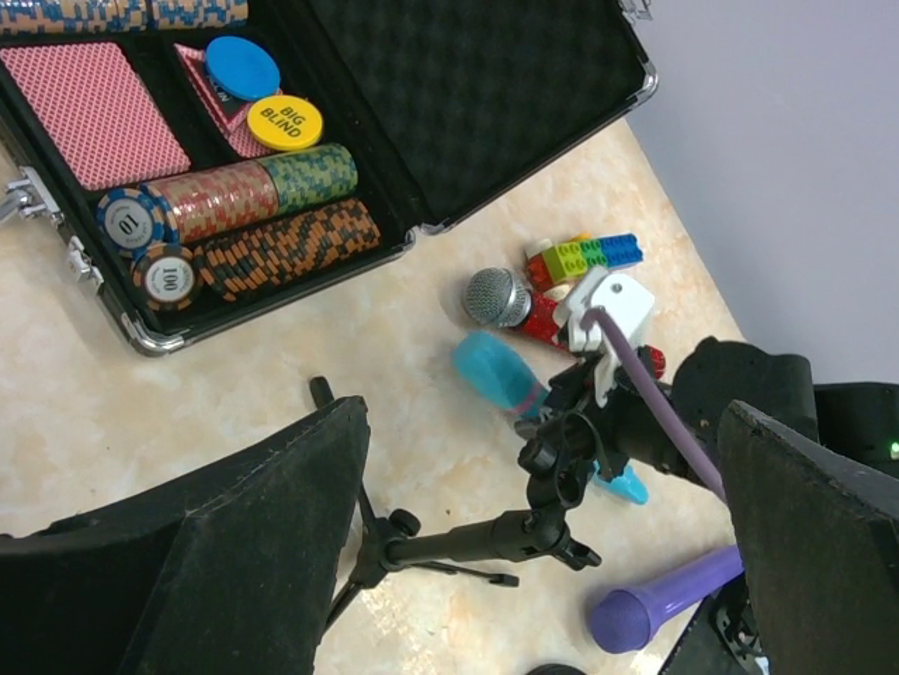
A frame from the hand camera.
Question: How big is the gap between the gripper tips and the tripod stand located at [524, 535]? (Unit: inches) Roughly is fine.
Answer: 6

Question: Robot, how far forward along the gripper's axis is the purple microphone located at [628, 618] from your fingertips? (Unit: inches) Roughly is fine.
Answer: 2

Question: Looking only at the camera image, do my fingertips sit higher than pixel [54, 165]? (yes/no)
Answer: no

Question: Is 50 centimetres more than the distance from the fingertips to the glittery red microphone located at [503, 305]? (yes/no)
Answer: yes

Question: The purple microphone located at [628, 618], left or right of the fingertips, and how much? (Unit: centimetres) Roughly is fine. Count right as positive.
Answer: +7

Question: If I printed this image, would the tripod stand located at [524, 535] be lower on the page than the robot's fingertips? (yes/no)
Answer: yes

